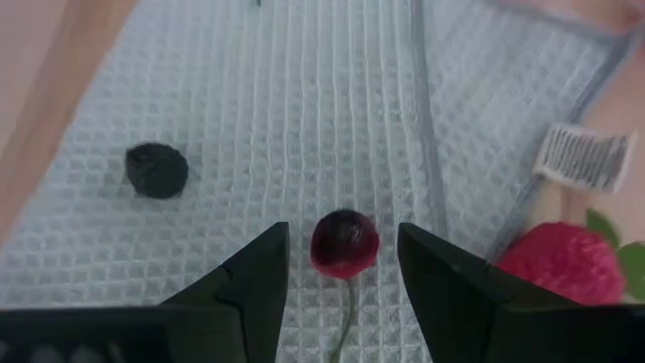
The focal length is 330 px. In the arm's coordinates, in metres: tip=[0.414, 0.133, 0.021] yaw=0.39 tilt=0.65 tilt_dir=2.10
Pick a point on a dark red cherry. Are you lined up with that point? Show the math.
Dark red cherry: at (345, 242)
Where the gripper would land if it went straight down: (352, 236)
Gap right in the image ≈ -0.003 m
Gap up in the image ≈ -0.002 m
Image right, in the arm's axes = (cos(yaw), sin(yaw)) = (cos(0.39), sin(0.39)) = (0.925, 0.380)
Image up, in the arm's axes = (-sin(yaw), cos(yaw)) = (-0.380, 0.925)
Move = gap right · image right + gap up · image up = -0.003 · (0.925, 0.380) + (-0.002) · (-0.380, 0.925) = (-0.002, -0.003) m
Target = tip + move = (0.414, 0.133) + (-0.002, -0.003) = (0.412, 0.130) m
Length of the move = √((-0.002)² + (-0.003)²) = 0.004 m
Lined up (within 0.02 m)? 0.004 < 0.02, so yes
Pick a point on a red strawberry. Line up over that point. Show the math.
Red strawberry: at (564, 264)
Where the gripper would land if it went straight down: (352, 236)
Gap right in the image ≈ 0.065 m
Gap up in the image ≈ -0.010 m
Image right, in the arm's axes = (cos(yaw), sin(yaw)) = (cos(0.39), sin(0.39)) = (0.925, 0.380)
Image up, in the arm's axes = (-sin(yaw), cos(yaw)) = (-0.380, 0.925)
Move = gap right · image right + gap up · image up = 0.065 · (0.925, 0.380) + (-0.010) · (-0.380, 0.925) = (0.064, 0.015) m
Target = tip + move = (0.414, 0.133) + (0.064, 0.015) = (0.478, 0.148) m
Length of the move = √(0.064² + 0.015²) = 0.066 m
Lined up before the move (within 0.02 m)? 0.066 ≥ 0.02, so no
